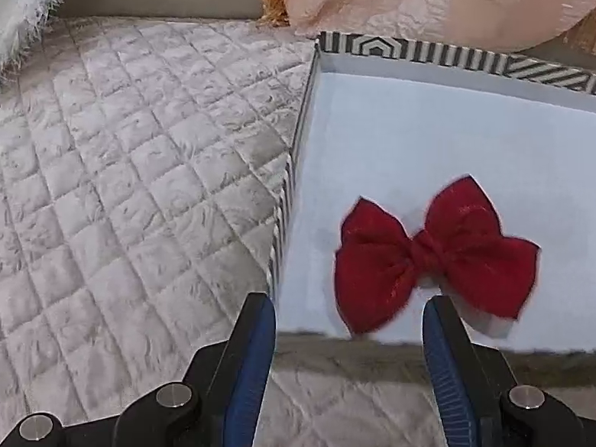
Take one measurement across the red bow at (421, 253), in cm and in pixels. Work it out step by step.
Real span ≈ 10.6 cm
Endpoints: (335, 262), (532, 243)
Span in pixels = √((532 − 335)² + (262 − 243)²) = 198 px
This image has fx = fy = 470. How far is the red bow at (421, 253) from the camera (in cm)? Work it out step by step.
Distance = focal length × real span ÷ span in pixels = 470 × 10.6 ÷ 198 = 25.2 cm
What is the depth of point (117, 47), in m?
0.385
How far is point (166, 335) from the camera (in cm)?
22.5
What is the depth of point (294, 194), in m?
0.271
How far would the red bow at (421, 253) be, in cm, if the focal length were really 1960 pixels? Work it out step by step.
Distance = focal length × real span ÷ span in pixels = 1960 × 10.6 ÷ 198 = 104.9 cm
